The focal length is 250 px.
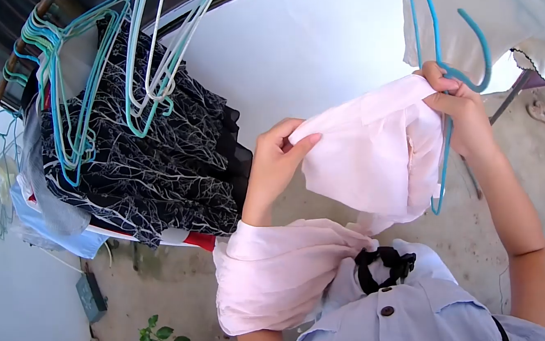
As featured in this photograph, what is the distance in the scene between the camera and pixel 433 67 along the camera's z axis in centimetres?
17.5

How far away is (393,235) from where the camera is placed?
1.150 m

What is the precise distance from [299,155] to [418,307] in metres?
0.215

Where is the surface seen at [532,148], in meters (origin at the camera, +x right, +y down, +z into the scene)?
(1.654, -0.186, 0.971)

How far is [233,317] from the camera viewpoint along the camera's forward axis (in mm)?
305

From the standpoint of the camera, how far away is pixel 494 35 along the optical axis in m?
0.203

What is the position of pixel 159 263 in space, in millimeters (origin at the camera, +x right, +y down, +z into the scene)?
(-909, 690, 1737)

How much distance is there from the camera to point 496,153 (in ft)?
0.563

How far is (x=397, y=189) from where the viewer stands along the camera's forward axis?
11.49 inches

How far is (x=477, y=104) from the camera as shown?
6.47 inches

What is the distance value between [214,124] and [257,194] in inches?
22.28

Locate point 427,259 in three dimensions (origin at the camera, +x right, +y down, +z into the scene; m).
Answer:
(0.292, 0.170, 0.394)

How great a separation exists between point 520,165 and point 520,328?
5.056 feet

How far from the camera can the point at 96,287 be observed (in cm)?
179.8

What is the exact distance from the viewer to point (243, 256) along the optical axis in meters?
0.300

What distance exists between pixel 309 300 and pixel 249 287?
115 millimetres
